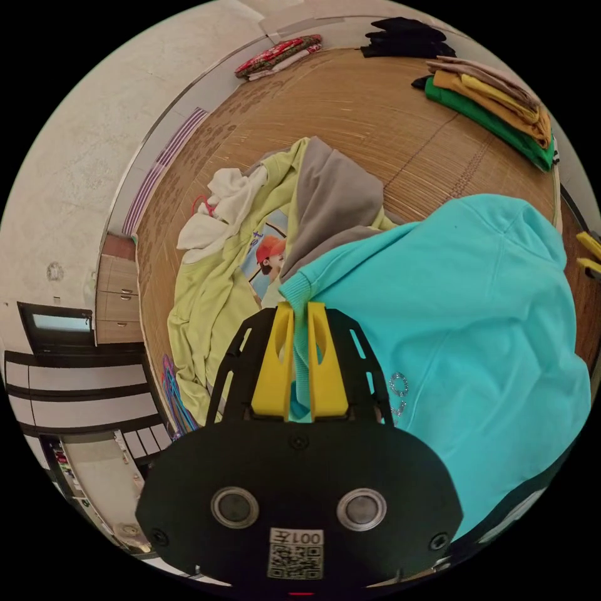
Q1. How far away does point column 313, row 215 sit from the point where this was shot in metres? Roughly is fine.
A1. Point column 313, row 215 is at a depth of 0.22 m.

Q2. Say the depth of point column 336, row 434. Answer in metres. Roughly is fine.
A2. Looking through the camera, point column 336, row 434 is about 0.05 m away.

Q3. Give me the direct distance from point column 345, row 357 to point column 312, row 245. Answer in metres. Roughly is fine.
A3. Point column 345, row 357 and point column 312, row 245 sit about 0.17 m from each other.

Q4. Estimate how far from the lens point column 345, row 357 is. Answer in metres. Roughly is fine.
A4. Point column 345, row 357 sits 0.08 m from the camera.

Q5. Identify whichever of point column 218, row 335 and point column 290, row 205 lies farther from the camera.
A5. Out of point column 218, row 335 and point column 290, row 205, the one further from the camera is point column 218, row 335.

